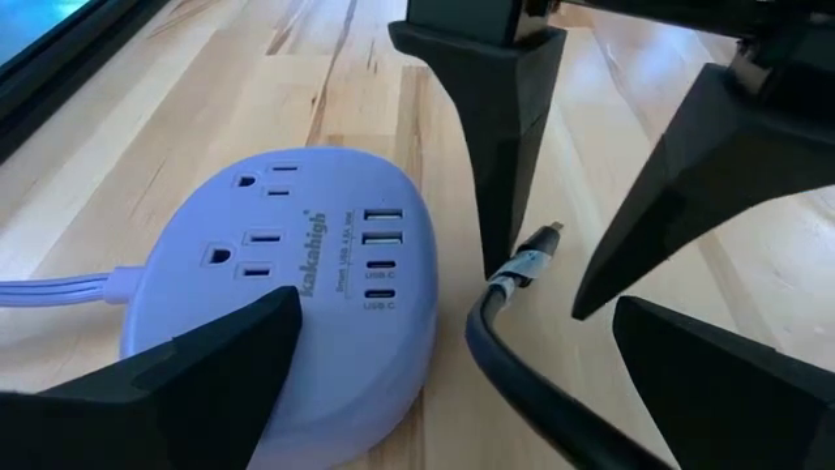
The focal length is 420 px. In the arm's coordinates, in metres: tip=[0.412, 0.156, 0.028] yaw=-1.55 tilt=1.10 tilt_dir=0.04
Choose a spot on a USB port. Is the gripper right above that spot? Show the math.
USB port: at (381, 235)
Spot straight below the gripper: (459, 376)
Error right in the image: about -0.024 m
Error up in the image: about 0.038 m
Image right, in the arm's axes = (cos(yaw), sin(yaw)) = (cos(-1.55), sin(-1.55)) = (0.021, -1.000)
Image up, in the arm's axes = (-sin(yaw), cos(yaw)) = (1.000, 0.021)
Move = error right * image right + error up * image up = -0.024 * (0.021, -1.000) + 0.038 * (1.000, 0.021) = (0.037, 0.025) m
Target = tip + move = (0.412, 0.156) + (0.037, 0.025) = (0.449, 0.181) m
Length of the move = sqrt(0.037^2 + 0.025^2) = 0.045 m
Lined up (within 0.02 m)? 0.045 >= 0.02, so no
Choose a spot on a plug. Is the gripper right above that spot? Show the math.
Plug: at (538, 244)
Spot straight below the gripper: (459, 376)
Error right in the image: about 0.031 m
Error up in the image: about 0.041 m
Image right, in the arm's axes = (cos(yaw), sin(yaw)) = (cos(-1.55), sin(-1.55)) = (0.021, -1.000)
Image up, in the arm's axes = (-sin(yaw), cos(yaw)) = (1.000, 0.021)
Move = error right * image right + error up * image up = 0.031 * (0.021, -1.000) + 0.041 * (1.000, 0.021) = (0.042, -0.030) m
Target = tip + move = (0.412, 0.156) + (0.042, -0.030) = (0.454, 0.126) m
Length of the move = sqrt(0.042^2 + (-0.030)^2) = 0.052 m
Lined up (within 0.02 m)? 0.052 >= 0.02, so no
